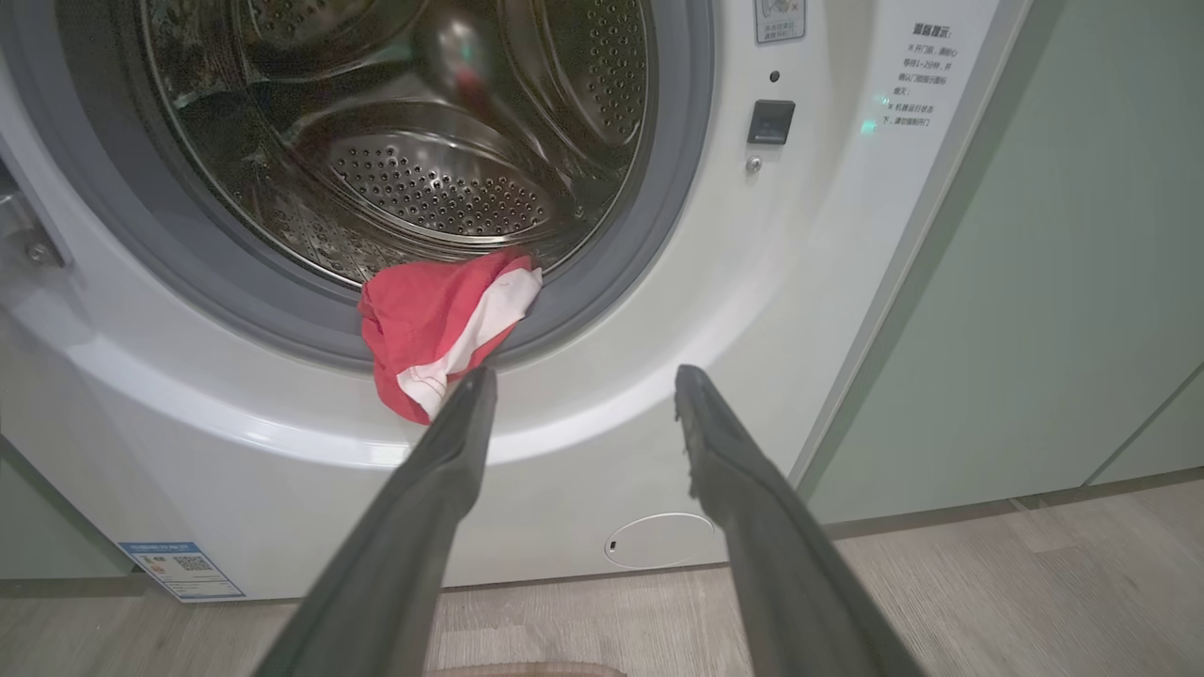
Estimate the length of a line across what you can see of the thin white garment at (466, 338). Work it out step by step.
Physical size ≈ 10.7 cm
Edge pixels: (413, 399), (527, 270)
Apparent size = √((527 − 413)² + (399 − 270)²) = 172 px
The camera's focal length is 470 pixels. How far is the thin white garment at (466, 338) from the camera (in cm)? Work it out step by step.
Distance = focal length × physical size / apparent size = 470 × 10.7 / 172 = 29.2 cm
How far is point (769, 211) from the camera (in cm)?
27.1
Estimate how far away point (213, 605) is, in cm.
46.8
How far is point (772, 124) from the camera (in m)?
0.243
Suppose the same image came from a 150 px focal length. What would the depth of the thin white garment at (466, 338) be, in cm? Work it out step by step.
Distance = focal length × physical size / apparent size = 150 × 10.7 / 172 = 9.3 cm
